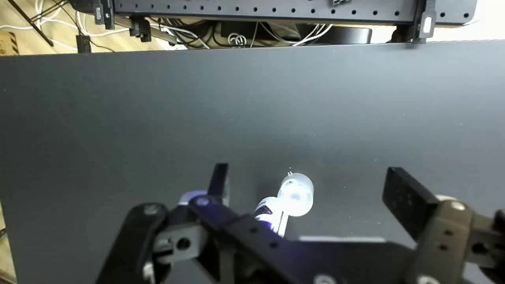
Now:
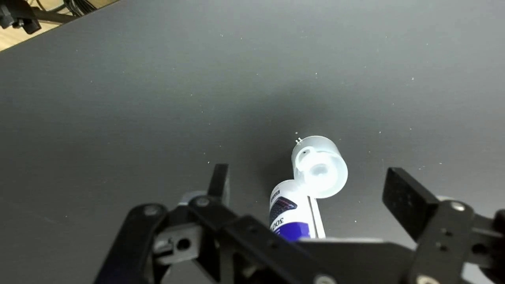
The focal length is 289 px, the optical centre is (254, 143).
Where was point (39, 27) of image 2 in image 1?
[150, 40]
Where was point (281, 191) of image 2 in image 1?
[266, 202]
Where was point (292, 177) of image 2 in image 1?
[276, 196]
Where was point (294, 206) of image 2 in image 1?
[270, 212]
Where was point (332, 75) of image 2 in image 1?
[325, 139]
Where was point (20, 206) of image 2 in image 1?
[90, 150]
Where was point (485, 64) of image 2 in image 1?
[424, 168]
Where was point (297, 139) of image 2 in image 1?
[289, 172]
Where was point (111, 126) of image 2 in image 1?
[173, 120]
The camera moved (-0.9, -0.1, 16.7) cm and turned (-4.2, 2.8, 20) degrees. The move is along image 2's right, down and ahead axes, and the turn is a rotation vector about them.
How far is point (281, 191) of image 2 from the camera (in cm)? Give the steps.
Same point in image 1: (266, 202)
Lens distortion: small
Corrected for the turn = (266, 202) rotated by (4.2, -2.8, -20) degrees = (268, 175)
Disparity in y = 175 - 191 = -16 px
Pixels from centre = 175 - 143 = 32 px
Depth = (focal length × move down - pixels from centre × move ahead) / disparity = (289 × (-0.1) - 32 × 16.7) / (-16) = (-28.9 - 534.4) / (-16) = -563.3 / (-16) = 35.2 cm
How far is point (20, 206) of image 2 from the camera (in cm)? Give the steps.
Same point in image 1: (90, 150)
Lens distortion: small
Corrected for the turn = (90, 150) rotated by (4.2, -2.8, -20) degrees = (81, 189)
Disparity in x = 81 - 20 = 61 px
Pixels from centre = 81 - 254 = -173 px
Depth = (focal length × move right - pixels from centre × move ahead) / disparity = (289 × (-0.9) - (-173) × 16.7) / 61 = (-260.1 - (-2889.1)) / 61 = 2629 / 61 = 43.1 cm
